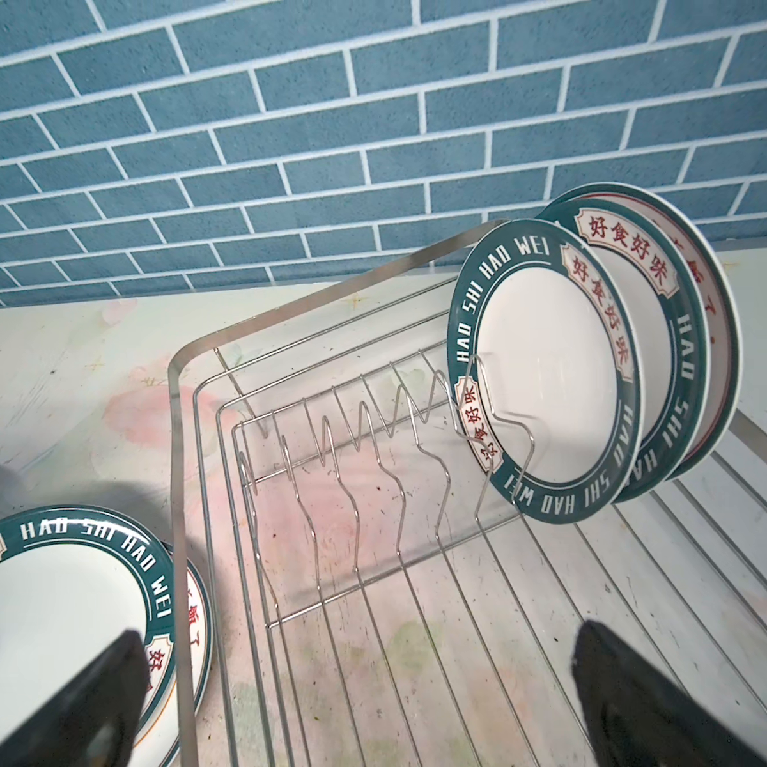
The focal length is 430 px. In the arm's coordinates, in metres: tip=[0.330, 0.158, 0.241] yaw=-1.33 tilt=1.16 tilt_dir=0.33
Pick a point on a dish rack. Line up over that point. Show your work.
Dish rack: at (402, 605)
Going straight down, the gripper lands at: (426, 731)
Error right in the picture ≈ -0.009 m
Error up in the picture ≈ 0.069 m
Picture right, in the arm's axes = (cos(yaw), sin(yaw)) = (cos(-1.33), sin(-1.33)) = (0.238, -0.971)
Picture up, in the arm's axes = (-sin(yaw), cos(yaw)) = (0.971, 0.238)
Move = error right * picture right + error up * picture up = -0.009 * (0.238, -0.971) + 0.069 * (0.971, 0.238) = (0.065, 0.025) m
Goal = tip + move = (0.330, 0.158) + (0.065, 0.025) = (0.395, 0.183) m
Distance to move = sqrt(0.065^2 + 0.025^2) = 0.070 m
Lined up before moving (within 0.02 m)? 0.070 >= 0.02, so no
